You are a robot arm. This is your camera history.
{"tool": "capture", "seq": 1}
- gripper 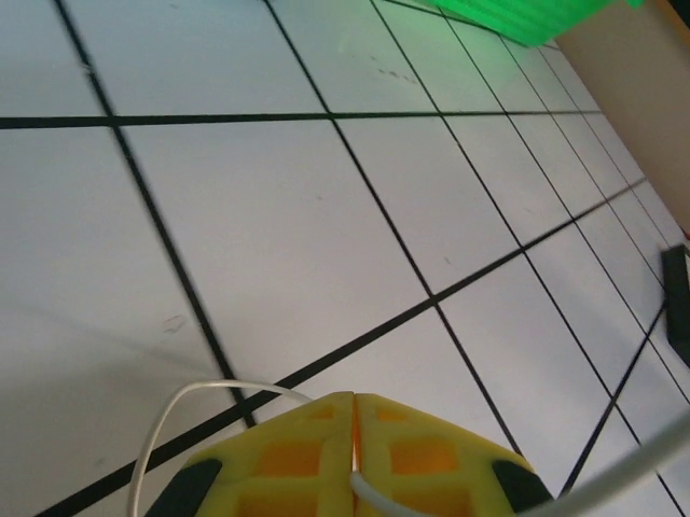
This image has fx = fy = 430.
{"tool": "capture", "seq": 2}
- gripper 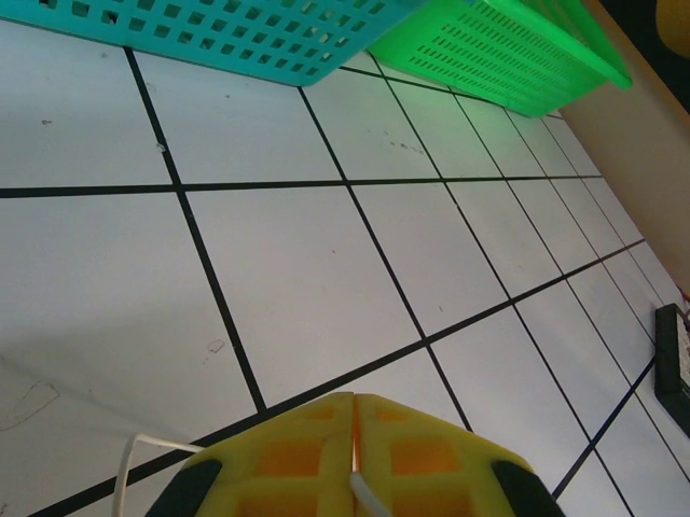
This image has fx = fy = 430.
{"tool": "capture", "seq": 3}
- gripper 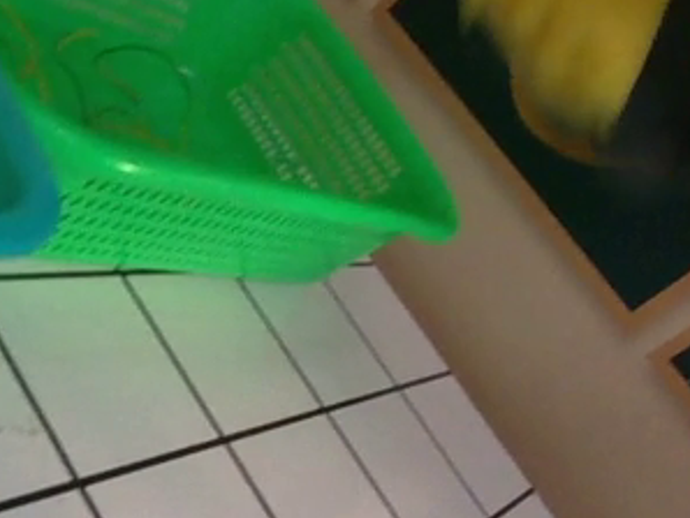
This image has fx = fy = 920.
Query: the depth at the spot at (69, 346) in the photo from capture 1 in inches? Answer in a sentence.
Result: The depth of the spot at (69, 346) in the photo from capture 1 is 4.1 in.
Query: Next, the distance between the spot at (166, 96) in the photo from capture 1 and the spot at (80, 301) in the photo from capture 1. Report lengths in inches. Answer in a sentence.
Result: The direct distance between the spot at (166, 96) in the photo from capture 1 and the spot at (80, 301) in the photo from capture 1 works out to 3.2 in.
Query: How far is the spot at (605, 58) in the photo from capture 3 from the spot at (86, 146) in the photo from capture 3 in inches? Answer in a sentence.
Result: The direct distance between the spot at (605, 58) in the photo from capture 3 and the spot at (86, 146) in the photo from capture 3 works out to 6.8 in.
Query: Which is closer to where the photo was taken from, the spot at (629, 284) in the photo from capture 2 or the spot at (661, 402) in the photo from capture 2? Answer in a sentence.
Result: Between the spot at (629, 284) in the photo from capture 2 and the spot at (661, 402) in the photo from capture 2, the one closer to the camera is the spot at (661, 402) in the photo from capture 2.
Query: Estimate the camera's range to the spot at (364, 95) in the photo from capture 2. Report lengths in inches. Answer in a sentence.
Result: From the lens, the spot at (364, 95) in the photo from capture 2 is about 12.1 in away.
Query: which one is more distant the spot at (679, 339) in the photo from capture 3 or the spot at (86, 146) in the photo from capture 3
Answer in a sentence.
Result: In terms of distance to the camera, between the spot at (679, 339) in the photo from capture 3 and the spot at (86, 146) in the photo from capture 3 the larger belongs to the spot at (679, 339) in the photo from capture 3.
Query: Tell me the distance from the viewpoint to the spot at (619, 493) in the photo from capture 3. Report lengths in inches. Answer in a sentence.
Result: The spot at (619, 493) in the photo from capture 3 lies at roughly 27.4 in from the camera.
